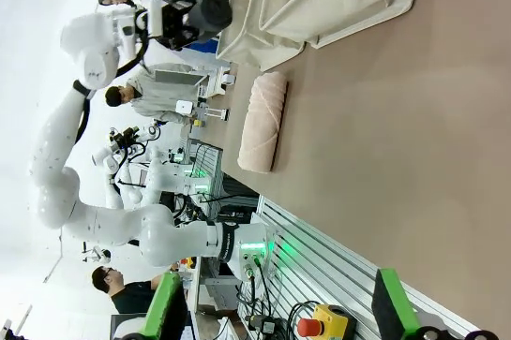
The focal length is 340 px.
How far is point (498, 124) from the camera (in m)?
0.257
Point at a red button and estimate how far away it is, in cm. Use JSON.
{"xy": [309, 327], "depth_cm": 62.1}
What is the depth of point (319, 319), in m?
0.648
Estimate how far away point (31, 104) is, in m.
3.974
